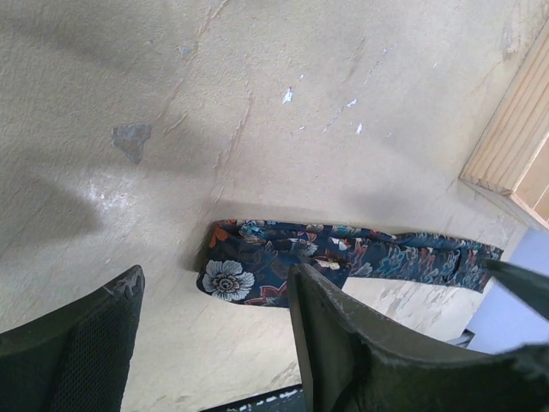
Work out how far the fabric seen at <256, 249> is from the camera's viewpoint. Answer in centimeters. 18.7
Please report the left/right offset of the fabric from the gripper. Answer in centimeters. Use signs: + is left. -1.5
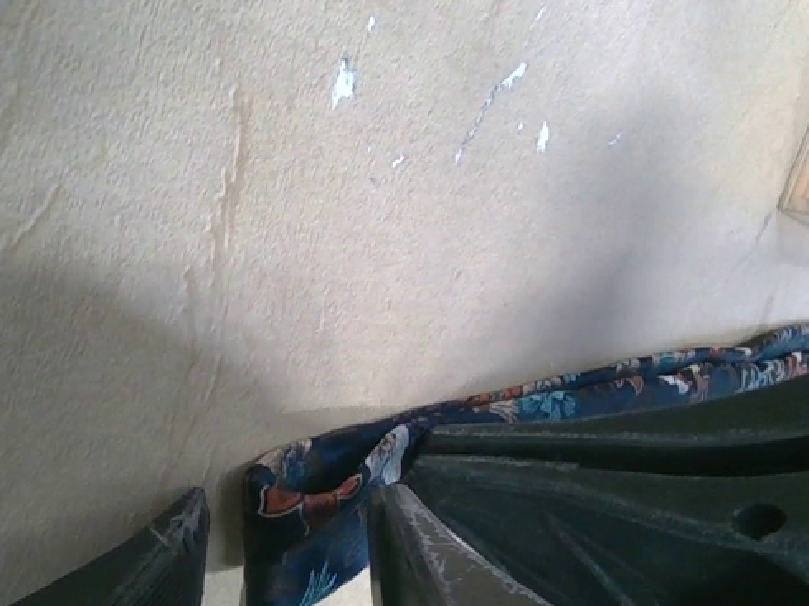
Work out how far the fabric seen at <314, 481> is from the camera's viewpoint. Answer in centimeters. 16.2
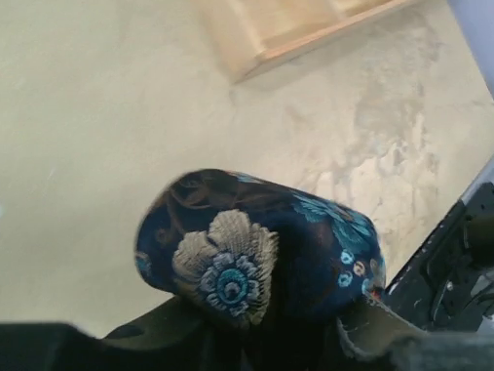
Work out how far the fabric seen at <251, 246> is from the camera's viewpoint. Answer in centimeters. 9.4
